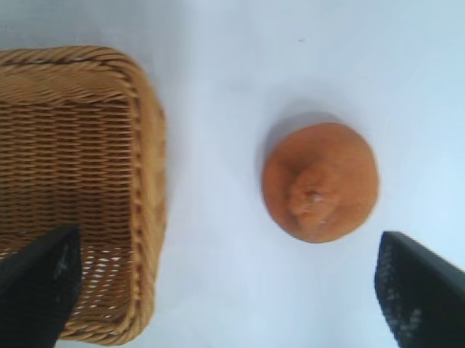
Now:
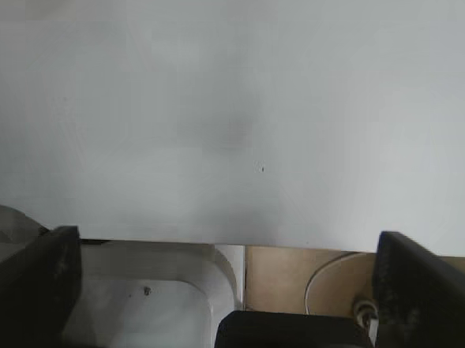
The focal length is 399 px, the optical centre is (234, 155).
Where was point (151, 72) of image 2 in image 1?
out of view
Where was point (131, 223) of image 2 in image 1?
out of view
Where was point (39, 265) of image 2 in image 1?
on the gripper
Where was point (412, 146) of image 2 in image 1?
out of view
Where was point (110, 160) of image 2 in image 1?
out of view
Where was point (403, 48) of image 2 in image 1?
out of view
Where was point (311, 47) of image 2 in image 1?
out of view
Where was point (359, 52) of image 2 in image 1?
out of view
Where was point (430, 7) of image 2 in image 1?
out of view
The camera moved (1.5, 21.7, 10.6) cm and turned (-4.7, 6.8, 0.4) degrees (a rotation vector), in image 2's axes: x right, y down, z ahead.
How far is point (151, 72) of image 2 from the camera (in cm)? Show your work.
Same point in image 1: out of view, so can't triangulate
Depth by eye ≈ 27.3 cm
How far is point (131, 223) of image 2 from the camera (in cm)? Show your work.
Same point in image 1: out of view, so can't triangulate
Depth by eye ≈ 30.6 cm
